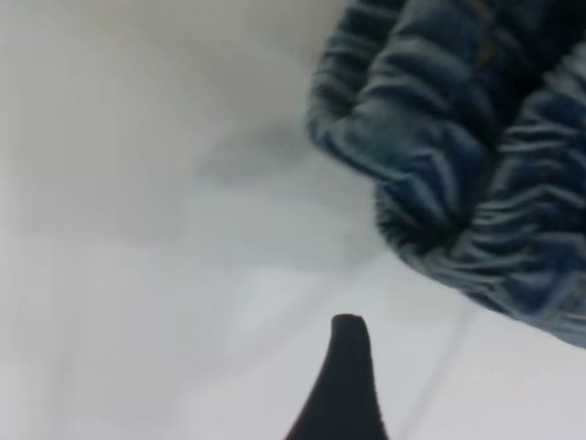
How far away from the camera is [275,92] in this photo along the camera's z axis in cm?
23.1

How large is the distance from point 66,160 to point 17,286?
0.058 meters

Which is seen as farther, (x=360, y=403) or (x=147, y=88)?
(x=147, y=88)

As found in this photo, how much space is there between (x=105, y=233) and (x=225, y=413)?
110mm

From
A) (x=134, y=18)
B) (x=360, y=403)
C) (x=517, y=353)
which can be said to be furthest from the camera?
(x=517, y=353)

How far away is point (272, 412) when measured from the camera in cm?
28.7

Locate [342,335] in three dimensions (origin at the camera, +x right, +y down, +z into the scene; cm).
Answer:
(0.9, 2.2, 11.3)

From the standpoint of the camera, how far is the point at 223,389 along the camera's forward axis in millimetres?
275

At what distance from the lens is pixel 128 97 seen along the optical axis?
21.8cm

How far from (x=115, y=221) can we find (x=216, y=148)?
0.170 feet

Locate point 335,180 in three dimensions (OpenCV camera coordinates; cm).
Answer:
(1.6, -2.1, 25.0)

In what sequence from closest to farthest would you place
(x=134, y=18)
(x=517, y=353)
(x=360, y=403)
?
(x=360, y=403) < (x=134, y=18) < (x=517, y=353)

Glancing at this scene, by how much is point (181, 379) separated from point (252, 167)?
108 millimetres

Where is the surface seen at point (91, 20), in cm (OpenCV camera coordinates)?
(-7.6, -7.5, 20.7)

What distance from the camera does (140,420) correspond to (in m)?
0.270

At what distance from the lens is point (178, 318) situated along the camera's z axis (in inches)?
10.08

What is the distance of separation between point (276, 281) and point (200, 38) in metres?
0.111

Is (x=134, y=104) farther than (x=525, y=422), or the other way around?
(x=525, y=422)

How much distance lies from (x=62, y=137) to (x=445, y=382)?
0.740 feet

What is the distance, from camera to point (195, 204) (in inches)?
9.42

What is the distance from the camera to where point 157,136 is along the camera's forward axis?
0.226m

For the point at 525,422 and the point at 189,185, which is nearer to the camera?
the point at 189,185

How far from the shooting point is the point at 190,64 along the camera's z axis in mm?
220
